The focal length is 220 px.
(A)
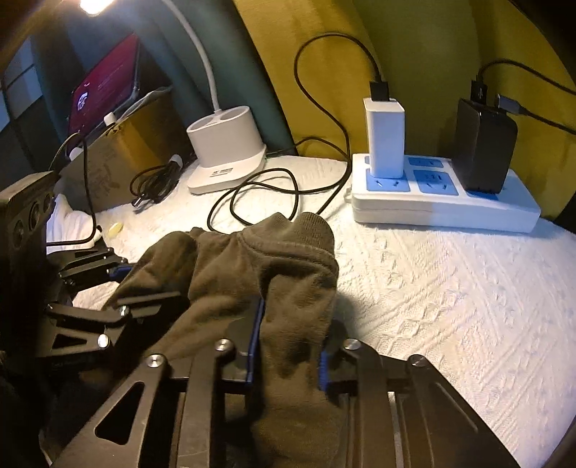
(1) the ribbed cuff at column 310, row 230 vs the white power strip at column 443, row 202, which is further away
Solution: I think the white power strip.
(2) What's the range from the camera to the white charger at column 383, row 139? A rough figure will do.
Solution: It's 5 in away.
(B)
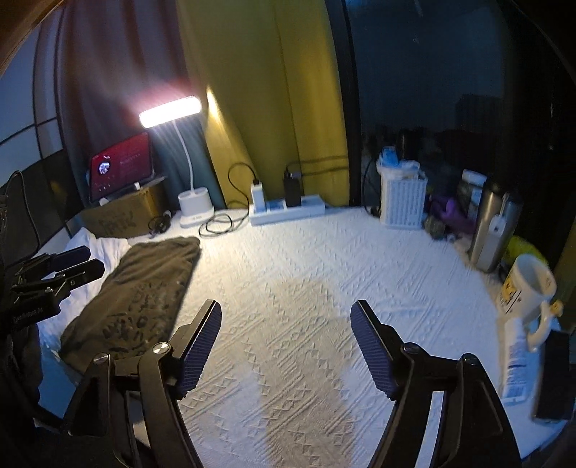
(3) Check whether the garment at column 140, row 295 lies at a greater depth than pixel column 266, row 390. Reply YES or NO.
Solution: YES.
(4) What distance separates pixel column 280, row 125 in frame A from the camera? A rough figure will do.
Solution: Approximately 10 in.
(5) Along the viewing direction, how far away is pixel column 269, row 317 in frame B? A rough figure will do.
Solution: It's roughly 12 in from the lens.
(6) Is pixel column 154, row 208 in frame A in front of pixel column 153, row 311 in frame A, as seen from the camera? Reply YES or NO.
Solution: NO.
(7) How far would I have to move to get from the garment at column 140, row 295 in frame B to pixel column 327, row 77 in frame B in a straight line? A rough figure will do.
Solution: I get 21 in.
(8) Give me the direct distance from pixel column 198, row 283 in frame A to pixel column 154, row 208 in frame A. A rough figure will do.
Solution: It comes to 8 in.
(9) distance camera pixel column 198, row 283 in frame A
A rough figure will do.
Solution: About 5 in.
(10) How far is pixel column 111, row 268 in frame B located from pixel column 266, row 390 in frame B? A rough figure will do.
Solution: Roughly 18 in.
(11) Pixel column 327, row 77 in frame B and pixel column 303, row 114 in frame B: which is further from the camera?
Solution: Pixel column 303, row 114 in frame B is the farther one.
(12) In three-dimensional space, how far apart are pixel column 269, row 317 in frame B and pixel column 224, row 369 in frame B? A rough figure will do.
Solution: Just about 4 in.
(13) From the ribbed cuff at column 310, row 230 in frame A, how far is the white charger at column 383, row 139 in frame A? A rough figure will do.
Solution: Around 4 in.
